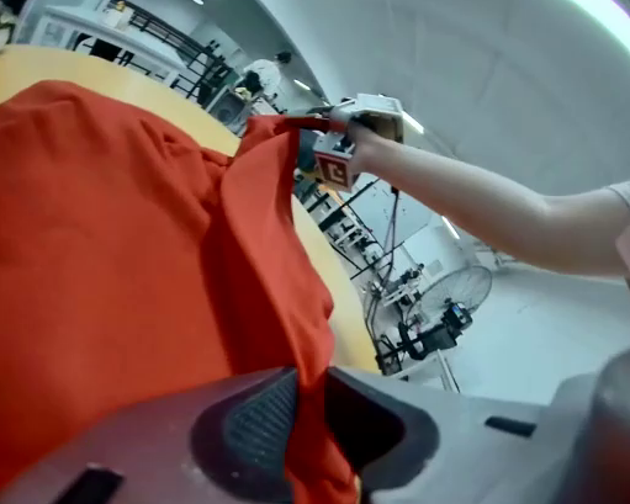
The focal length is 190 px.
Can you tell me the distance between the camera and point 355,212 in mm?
1907

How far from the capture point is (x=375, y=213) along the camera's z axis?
1.99 m

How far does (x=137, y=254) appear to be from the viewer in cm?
9.8

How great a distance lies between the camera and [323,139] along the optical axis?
0.23 m

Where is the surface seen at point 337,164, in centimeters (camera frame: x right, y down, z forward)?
(2.8, -11.1, 22.7)

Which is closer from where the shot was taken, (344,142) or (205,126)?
(344,142)

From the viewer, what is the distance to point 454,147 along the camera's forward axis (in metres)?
3.37

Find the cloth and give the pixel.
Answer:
(67,244)

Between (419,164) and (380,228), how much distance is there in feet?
6.80

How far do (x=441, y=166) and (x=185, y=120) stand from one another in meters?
0.49

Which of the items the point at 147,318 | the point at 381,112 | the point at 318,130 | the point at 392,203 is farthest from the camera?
the point at 392,203

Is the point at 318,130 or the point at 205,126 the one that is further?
the point at 205,126

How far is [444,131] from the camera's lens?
3295 mm

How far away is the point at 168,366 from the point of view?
0.278ft

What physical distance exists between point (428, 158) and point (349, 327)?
283 mm

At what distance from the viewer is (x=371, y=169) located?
23.5cm

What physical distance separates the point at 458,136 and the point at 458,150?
399mm

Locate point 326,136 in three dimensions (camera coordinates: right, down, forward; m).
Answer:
(0.015, -0.159, 0.237)
